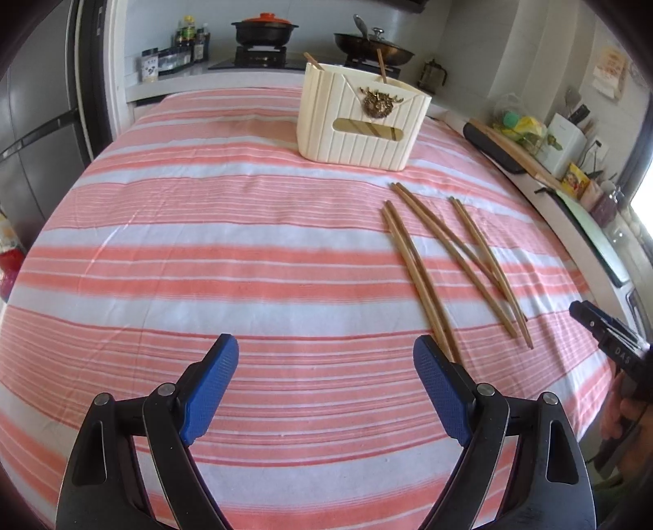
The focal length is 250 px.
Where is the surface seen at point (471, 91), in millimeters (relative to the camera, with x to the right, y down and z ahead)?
(627, -758, 733)

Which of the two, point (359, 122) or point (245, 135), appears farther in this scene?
point (245, 135)

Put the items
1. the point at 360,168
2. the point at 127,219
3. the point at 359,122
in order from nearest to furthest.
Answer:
the point at 127,219 < the point at 359,122 < the point at 360,168

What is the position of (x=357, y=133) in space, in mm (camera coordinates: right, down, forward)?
(42, -173, 284)

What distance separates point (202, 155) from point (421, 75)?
124.0 centimetres

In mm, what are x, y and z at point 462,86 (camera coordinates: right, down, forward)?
(615, -815, 770)

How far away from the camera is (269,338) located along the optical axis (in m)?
0.157

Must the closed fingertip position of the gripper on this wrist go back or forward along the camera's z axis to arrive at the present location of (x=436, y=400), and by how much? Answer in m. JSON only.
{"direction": "back", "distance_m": 0.047}

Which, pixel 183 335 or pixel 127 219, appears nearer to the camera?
pixel 183 335

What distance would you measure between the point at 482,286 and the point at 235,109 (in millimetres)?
510

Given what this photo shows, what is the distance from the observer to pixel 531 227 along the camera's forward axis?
352mm

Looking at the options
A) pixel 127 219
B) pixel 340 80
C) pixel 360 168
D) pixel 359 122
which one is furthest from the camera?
pixel 360 168

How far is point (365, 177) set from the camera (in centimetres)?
30.3

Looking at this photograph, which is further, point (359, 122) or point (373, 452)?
point (359, 122)

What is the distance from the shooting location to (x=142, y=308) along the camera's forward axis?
147mm

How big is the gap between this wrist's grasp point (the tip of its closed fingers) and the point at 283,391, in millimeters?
45

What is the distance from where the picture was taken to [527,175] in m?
0.410

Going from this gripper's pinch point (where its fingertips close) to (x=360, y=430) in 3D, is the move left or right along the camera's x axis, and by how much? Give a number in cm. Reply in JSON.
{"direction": "right", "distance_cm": 2.2}

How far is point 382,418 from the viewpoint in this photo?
13.4 cm

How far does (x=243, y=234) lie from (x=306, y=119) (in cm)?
17.8

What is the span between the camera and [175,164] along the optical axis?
260 millimetres

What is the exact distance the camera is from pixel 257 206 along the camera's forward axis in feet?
0.770

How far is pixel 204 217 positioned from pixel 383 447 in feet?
0.765

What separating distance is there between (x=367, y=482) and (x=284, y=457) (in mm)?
51

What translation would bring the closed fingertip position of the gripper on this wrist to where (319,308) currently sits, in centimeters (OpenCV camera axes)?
(-0.3, -0.7, 4.7)

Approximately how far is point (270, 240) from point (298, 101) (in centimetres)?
47.2

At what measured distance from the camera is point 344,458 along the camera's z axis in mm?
115
